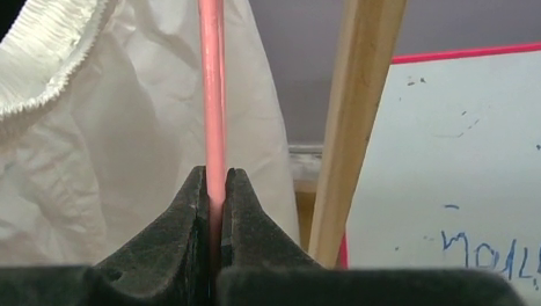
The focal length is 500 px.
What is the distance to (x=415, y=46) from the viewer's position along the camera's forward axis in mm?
486

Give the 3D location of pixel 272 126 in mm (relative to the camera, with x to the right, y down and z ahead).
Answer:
(1, -24, 462)

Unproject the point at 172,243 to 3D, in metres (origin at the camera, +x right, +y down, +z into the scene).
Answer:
(-0.018, 0.016, 0.090)

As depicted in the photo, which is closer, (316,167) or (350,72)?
(350,72)

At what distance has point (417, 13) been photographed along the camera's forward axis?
0.452 metres

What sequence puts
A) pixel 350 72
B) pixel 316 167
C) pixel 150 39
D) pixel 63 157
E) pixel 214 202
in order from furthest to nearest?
pixel 316 167, pixel 150 39, pixel 63 157, pixel 350 72, pixel 214 202

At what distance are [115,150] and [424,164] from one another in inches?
10.78

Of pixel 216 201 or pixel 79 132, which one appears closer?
pixel 216 201

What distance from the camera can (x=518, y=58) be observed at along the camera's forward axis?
1.383ft

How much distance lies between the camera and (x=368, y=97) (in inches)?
8.55

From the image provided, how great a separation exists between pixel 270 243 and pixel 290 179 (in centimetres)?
42.3

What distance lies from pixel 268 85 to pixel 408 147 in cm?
13.5

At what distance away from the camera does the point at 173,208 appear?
0.109m

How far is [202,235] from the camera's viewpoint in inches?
3.89

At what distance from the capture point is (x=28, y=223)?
0.272m

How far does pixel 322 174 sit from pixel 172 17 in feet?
0.437

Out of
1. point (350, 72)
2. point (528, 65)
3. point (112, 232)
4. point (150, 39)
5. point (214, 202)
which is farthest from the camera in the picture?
point (528, 65)

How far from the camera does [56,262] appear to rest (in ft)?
1.036

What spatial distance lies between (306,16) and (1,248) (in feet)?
1.060

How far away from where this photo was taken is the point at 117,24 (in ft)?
0.884

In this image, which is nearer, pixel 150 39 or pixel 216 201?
pixel 216 201

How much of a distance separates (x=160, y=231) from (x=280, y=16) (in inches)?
15.72

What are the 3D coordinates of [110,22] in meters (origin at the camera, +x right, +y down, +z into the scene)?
(-0.087, -0.071, 0.264)
